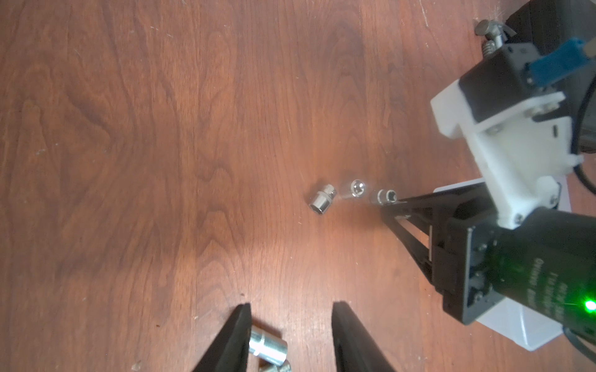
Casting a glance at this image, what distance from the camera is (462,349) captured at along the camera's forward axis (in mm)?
247

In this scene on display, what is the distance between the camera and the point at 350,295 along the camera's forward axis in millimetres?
206

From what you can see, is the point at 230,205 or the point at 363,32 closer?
the point at 230,205

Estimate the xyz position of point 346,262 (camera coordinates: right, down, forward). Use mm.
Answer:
(53, 67, 207)

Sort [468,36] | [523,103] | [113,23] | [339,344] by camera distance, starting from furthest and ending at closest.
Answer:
[468,36] → [113,23] → [523,103] → [339,344]

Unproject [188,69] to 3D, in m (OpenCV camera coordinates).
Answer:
(-0.088, -0.095, 0.174)

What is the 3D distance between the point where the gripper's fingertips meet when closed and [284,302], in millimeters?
98

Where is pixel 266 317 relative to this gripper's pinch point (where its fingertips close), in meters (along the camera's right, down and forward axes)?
(-0.023, 0.050, 0.082)

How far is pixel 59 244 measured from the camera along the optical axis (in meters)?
0.14

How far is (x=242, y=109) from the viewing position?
18.6cm

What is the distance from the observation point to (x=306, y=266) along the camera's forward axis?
193 millimetres

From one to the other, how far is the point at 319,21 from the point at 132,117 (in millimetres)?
200

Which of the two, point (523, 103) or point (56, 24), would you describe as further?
point (56, 24)

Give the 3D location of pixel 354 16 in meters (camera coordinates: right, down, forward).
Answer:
(0.070, -0.188, 0.239)

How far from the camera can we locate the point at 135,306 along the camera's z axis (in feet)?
0.49

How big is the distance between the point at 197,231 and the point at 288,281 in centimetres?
8.7

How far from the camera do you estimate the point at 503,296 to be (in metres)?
0.14

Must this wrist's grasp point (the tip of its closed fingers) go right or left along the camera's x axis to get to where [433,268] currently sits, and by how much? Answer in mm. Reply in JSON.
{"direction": "right", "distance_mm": 100}

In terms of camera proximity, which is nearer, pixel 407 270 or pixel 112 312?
pixel 112 312

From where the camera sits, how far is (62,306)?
0.14 m

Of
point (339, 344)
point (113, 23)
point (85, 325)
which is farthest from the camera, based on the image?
point (113, 23)

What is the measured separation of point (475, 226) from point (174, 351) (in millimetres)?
219

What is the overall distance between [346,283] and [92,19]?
292 millimetres

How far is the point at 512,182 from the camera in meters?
0.12

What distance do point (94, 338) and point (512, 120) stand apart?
0.976ft

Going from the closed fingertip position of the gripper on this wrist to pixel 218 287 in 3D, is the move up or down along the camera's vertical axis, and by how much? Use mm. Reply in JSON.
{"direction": "down", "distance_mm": 22}

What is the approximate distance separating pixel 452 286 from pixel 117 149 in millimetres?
250
